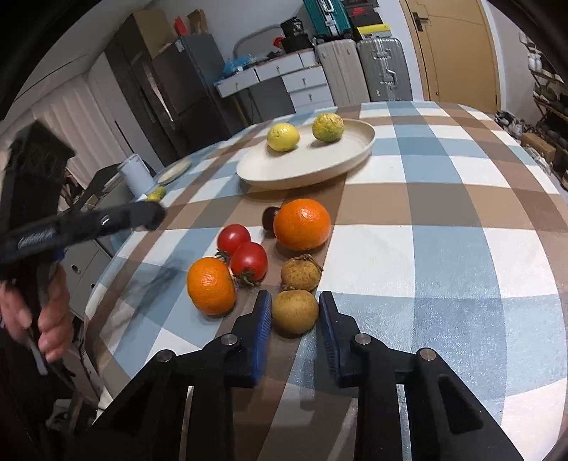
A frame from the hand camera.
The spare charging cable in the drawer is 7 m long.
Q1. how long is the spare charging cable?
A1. The spare charging cable is 7 m long.

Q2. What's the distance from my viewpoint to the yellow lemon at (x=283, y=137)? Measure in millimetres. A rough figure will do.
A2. 307

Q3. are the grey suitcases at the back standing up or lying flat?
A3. Standing upright

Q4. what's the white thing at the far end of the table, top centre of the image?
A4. It's a white plate with two yellow-green fruits on it.

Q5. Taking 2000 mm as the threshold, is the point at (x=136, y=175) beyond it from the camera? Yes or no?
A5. No

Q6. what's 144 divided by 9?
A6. 144 divided by 9 is 16.

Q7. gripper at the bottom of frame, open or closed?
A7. Partly open, fingers around a fruit

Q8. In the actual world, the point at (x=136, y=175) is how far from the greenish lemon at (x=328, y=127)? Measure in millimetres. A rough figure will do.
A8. 1103

